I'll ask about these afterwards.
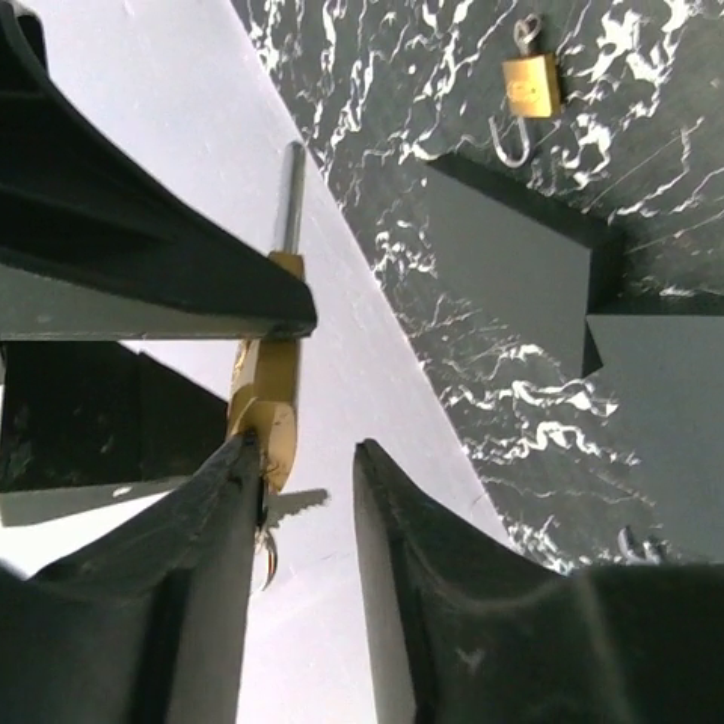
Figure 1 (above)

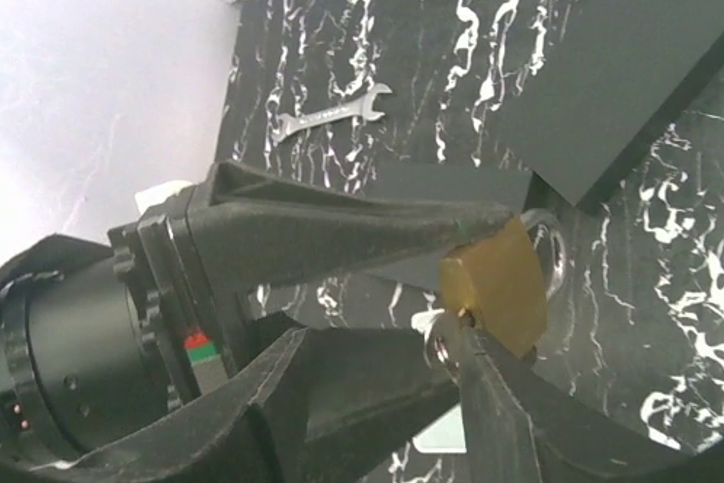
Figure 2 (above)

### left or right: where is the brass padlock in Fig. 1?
right

